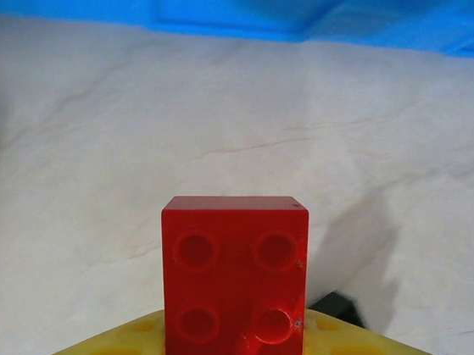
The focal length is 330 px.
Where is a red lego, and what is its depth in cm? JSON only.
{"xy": [234, 250], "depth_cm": 7.1}
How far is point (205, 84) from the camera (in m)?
0.168
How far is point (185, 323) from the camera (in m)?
0.073
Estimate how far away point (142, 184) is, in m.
0.163
